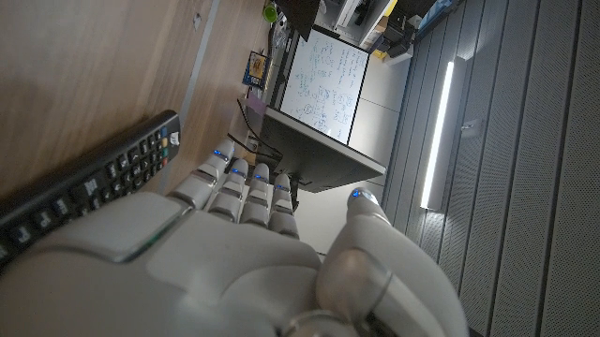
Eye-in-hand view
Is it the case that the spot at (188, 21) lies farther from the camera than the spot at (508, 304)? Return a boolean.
False
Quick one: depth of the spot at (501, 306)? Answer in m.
Seen from the camera, the spot at (501, 306) lies at a depth of 1.14 m.
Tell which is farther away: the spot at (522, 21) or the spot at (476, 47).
Depth comparison of the spot at (522, 21) and the spot at (476, 47): the farther is the spot at (476, 47).
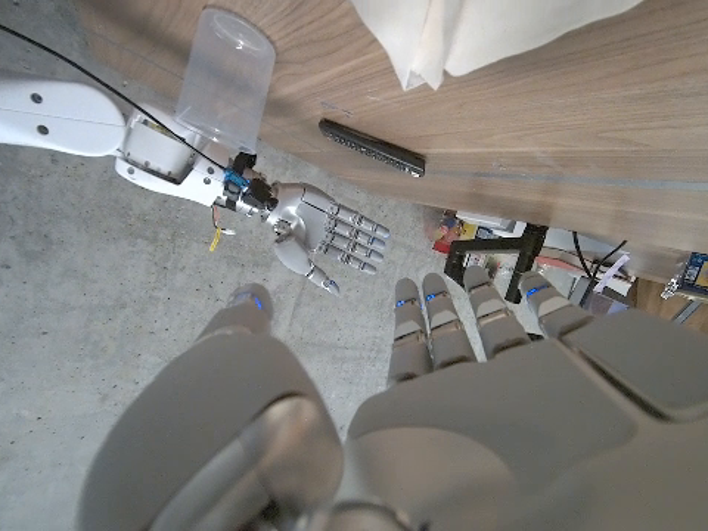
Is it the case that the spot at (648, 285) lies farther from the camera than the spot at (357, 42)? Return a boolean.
True
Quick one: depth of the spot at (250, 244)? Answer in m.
Seen from the camera, the spot at (250, 244) lies at a depth of 0.92 m.
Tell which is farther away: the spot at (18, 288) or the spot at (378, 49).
Depth comparison of the spot at (18, 288) and the spot at (378, 49): the farther is the spot at (18, 288).
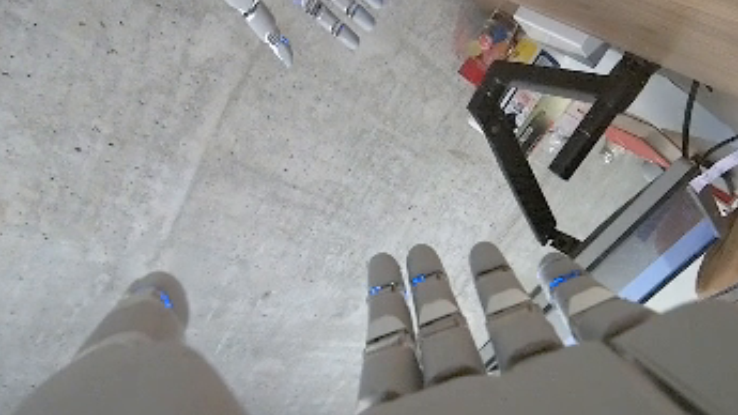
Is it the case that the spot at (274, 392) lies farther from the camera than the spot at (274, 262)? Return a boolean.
True
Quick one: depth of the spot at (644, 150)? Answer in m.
Seen from the camera, the spot at (644, 150) lies at a depth of 1.15 m.
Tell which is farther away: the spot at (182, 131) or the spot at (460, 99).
Depth comparison of the spot at (182, 131) and the spot at (460, 99): the farther is the spot at (460, 99).
